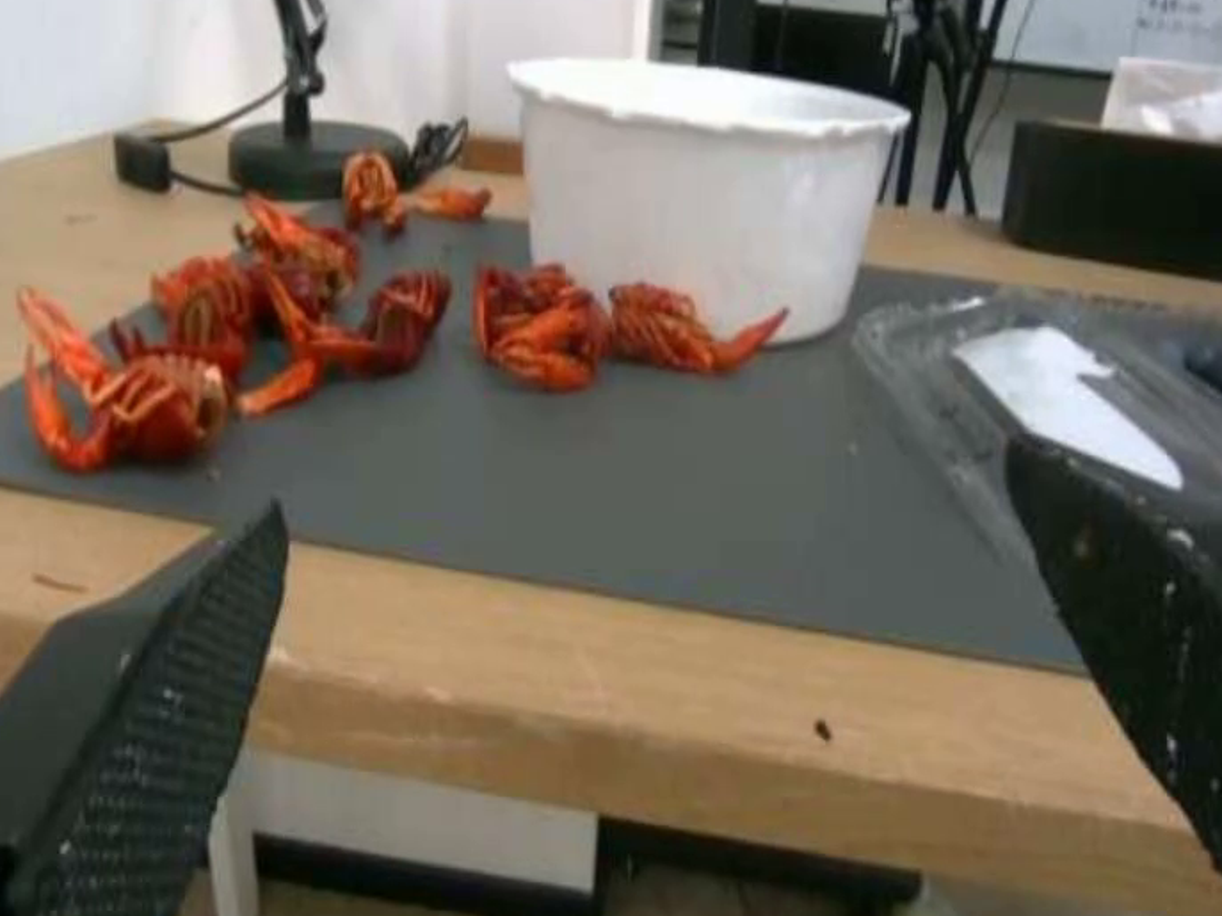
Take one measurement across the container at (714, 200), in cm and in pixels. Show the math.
True size ≈ 18.0 cm
Endpoints: (526, 166), (867, 228)
Apparent size = sqrt((867 - 526)^2 + (228 - 166)^2) = 347 px
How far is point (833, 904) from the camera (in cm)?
123.9
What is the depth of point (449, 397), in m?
0.38
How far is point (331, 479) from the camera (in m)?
0.31
